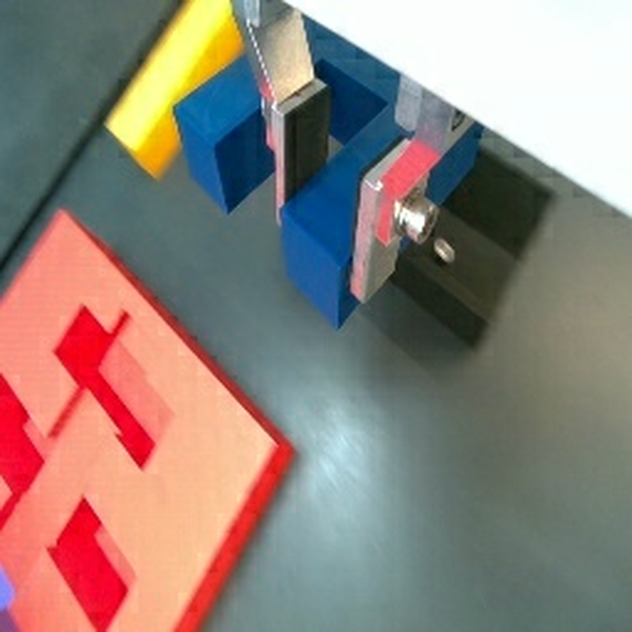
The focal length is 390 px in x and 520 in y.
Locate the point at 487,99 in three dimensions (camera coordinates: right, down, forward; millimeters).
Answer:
(31, -29, 67)

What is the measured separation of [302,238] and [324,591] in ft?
0.634

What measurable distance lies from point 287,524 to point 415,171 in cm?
21.6

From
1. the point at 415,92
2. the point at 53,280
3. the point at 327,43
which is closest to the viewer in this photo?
the point at 415,92

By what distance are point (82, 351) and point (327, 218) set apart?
9.69 inches

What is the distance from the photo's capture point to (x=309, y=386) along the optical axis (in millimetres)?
291

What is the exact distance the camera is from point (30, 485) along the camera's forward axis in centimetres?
27.9

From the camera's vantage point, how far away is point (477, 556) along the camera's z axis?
0.800 ft

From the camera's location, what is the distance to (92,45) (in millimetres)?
381

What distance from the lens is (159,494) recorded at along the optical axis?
24.0 cm

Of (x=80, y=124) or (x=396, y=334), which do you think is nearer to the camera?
(x=396, y=334)

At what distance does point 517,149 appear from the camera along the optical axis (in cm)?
30.0

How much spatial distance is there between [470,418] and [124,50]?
0.417m

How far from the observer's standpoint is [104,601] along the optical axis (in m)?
0.250

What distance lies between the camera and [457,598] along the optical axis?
0.241m

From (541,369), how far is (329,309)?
18.3 centimetres

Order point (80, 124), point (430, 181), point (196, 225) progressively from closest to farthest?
point (430, 181)
point (196, 225)
point (80, 124)

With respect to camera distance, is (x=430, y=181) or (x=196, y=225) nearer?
(x=430, y=181)

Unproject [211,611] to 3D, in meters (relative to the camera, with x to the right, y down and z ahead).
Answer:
(-0.068, 0.154, 0.269)

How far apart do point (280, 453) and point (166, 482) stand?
0.072 metres

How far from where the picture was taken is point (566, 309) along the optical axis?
0.266m

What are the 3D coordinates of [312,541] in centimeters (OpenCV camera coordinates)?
(0.3, 11.6, 26.6)

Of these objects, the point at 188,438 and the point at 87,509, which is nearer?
the point at 188,438
